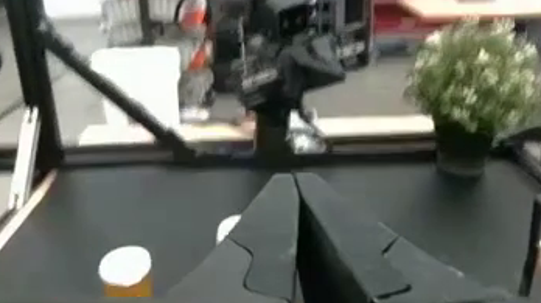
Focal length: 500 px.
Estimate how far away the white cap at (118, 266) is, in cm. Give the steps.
True size: about 4.6 cm
Edge pixels: (100, 266), (150, 266)
Size in pixels = 150 - 100 = 50 px
Distance = focal length * true size / size in pixels = 500 * 4.6 / 50 = 46.0 cm
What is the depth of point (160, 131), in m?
0.782
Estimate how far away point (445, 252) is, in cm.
55.6
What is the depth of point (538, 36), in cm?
313.7
